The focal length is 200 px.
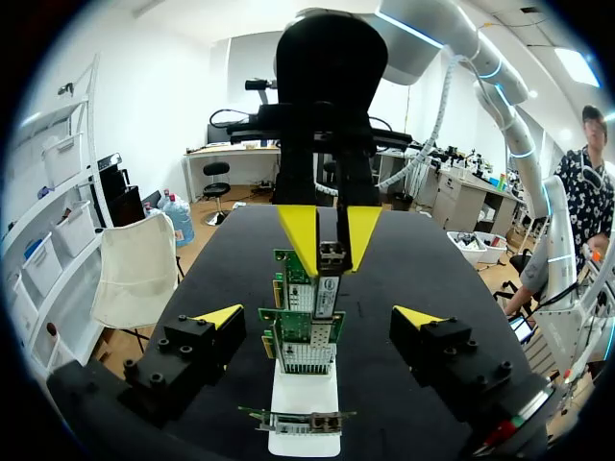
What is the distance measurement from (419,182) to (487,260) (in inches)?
50.75

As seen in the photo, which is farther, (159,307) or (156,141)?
(156,141)

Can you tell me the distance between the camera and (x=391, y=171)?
268.0cm

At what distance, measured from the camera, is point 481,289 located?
34.3 centimetres

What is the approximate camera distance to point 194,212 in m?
2.29

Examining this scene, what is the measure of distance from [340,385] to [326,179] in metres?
2.40

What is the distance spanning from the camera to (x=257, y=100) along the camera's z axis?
2.41 m

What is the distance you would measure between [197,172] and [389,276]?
3.01 meters

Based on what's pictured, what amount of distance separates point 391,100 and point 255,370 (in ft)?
10.61

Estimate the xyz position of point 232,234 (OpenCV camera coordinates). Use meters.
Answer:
(-0.222, 0.000, 0.498)

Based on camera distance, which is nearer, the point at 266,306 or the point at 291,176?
the point at 291,176

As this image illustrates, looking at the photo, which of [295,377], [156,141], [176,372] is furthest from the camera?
[156,141]

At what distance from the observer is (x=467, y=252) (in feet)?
4.85

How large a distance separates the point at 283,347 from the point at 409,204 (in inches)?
98.27

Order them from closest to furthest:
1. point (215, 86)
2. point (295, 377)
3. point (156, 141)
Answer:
point (295, 377) < point (156, 141) < point (215, 86)

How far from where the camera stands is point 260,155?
2.80m

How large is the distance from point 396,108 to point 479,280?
2.93 meters

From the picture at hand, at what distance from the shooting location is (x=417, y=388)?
0.622ft

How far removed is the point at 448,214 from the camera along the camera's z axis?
170.2 centimetres

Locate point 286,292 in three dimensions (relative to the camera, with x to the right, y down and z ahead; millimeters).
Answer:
(-35, 68, 230)

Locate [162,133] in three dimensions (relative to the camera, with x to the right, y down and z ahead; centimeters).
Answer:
(-180.4, -119.5, 162.7)

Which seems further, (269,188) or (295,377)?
(269,188)

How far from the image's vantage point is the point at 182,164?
215.8 centimetres
